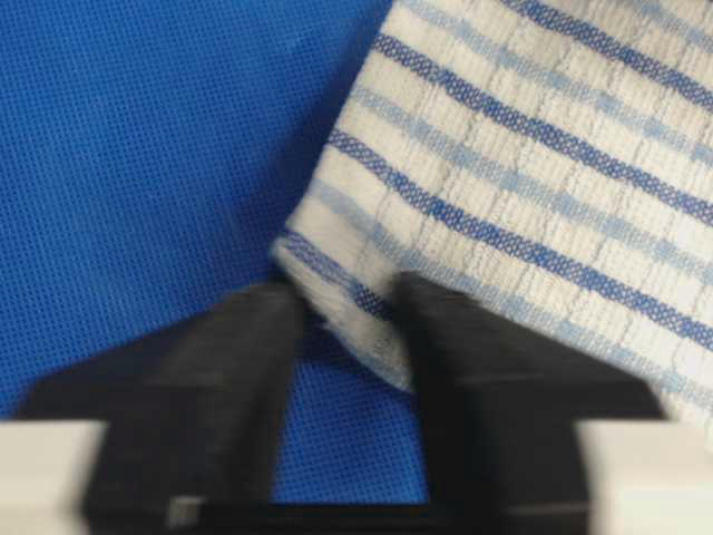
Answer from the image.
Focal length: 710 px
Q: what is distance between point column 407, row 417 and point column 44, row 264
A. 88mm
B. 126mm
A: A
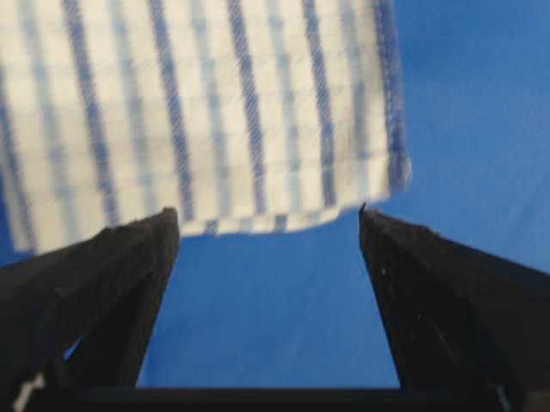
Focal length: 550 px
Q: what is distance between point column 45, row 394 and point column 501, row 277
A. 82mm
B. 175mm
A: A
